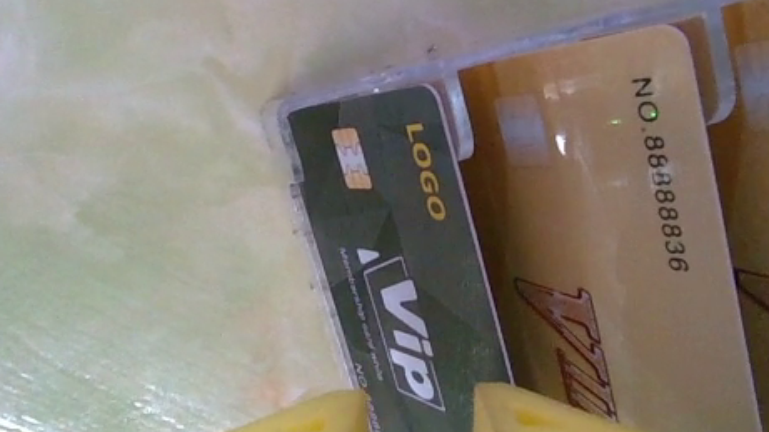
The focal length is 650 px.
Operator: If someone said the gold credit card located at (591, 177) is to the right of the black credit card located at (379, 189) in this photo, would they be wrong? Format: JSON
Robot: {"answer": "no"}
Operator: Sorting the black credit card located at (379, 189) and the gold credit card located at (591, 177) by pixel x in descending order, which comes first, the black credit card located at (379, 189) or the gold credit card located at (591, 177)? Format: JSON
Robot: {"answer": "the gold credit card"}
